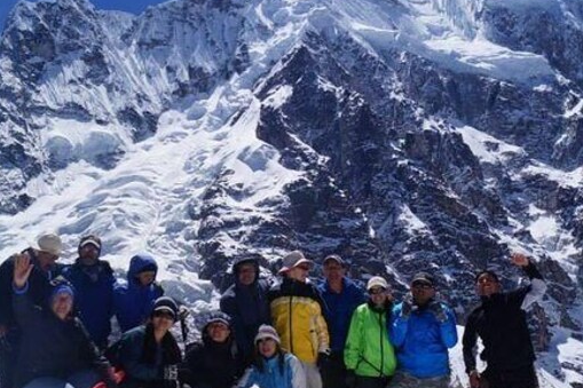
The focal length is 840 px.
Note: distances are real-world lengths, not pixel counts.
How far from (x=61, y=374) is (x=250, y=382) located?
233 centimetres

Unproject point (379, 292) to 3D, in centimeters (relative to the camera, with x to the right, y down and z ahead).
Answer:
(123, 138, 1162)

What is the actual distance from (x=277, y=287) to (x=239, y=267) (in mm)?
610

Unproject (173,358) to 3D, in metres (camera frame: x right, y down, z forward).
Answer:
(-1.53, 2.14, 10.83)

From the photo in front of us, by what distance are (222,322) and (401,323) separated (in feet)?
8.40

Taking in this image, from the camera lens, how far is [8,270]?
11.0 meters

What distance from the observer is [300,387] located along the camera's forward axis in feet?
34.4

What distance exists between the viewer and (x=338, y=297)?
1284 cm

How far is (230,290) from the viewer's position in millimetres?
11613

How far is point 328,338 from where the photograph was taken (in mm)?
11338

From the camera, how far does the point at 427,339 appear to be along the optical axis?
11.6 metres

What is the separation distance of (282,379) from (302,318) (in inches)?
44.7

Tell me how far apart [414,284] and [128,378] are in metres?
4.06

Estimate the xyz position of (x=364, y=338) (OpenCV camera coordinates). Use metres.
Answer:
(1.02, 2.01, 11.61)

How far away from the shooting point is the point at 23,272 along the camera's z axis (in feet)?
34.3

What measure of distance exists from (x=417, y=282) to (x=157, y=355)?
146 inches

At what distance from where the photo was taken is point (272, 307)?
38.4 ft

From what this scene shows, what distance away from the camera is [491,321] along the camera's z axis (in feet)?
38.2
